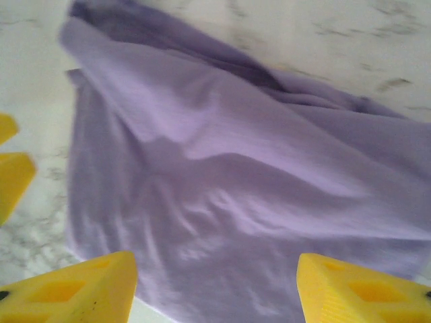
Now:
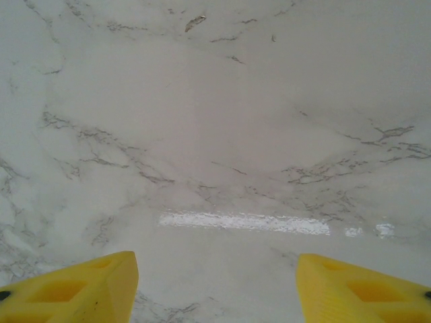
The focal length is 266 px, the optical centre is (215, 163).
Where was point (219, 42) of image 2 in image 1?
[418, 110]
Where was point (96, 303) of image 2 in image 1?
on the gripper
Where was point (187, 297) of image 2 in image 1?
out of view
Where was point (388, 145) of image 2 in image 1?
out of view
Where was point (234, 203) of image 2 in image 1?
hidden
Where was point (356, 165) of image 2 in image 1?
out of view
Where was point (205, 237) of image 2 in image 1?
hidden
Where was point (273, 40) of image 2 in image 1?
out of view
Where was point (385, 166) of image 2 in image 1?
out of view
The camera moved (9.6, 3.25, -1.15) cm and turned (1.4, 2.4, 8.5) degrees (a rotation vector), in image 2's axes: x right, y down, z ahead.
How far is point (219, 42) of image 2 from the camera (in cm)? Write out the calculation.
In image 1: (418, 110)
Lens distortion: small
Without the rotation = (418, 110) rotated by (-1.4, -2.4, -8.5) degrees = (391, 91)
Disparity in x = 391 - 219 = 172 px
Pixels from centre = 391 - 215 = 176 px
Depth = (focal length · move right - pixels from centre · move ahead) / disparity = (266 · 9.6 - 176 · (-1.15)) / 172 = (2553.6 - (-202.4)) / 172 = 2756 / 172 = 16.0 cm
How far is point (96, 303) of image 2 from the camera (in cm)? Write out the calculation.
In image 1: it moves with the camera, so can't triangulate
Depth by eye ≈ 6.5 cm
